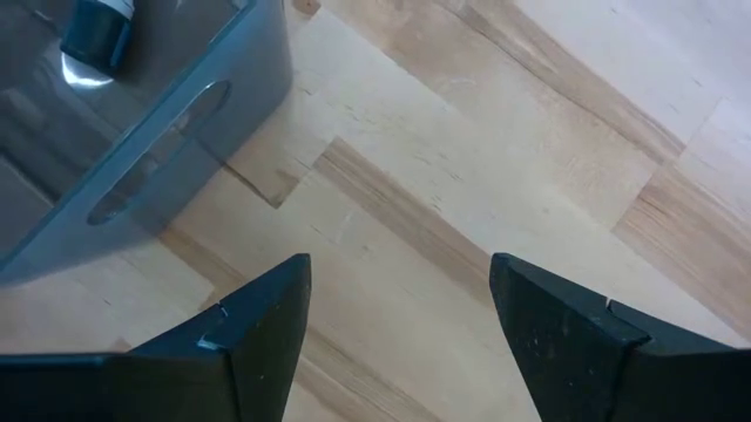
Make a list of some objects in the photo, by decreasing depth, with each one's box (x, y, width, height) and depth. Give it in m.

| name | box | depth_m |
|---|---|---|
| clear plastic bin | [0, 0, 291, 283] | 0.172 |
| dark blue bottle | [61, 0, 73, 76] | 0.156 |

